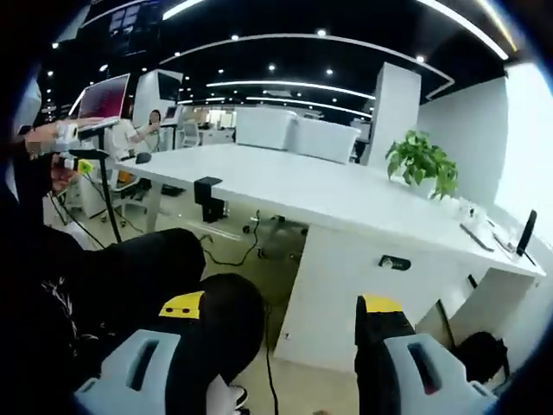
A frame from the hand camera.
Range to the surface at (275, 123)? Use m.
1.10m

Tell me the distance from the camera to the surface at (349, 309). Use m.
0.39m

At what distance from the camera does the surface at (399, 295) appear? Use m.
0.33m

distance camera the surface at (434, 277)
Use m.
0.29m

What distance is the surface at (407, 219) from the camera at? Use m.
0.37m

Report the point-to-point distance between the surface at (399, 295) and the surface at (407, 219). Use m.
0.19m

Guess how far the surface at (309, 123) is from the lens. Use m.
1.04m

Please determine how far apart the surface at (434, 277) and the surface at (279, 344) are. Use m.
0.56m

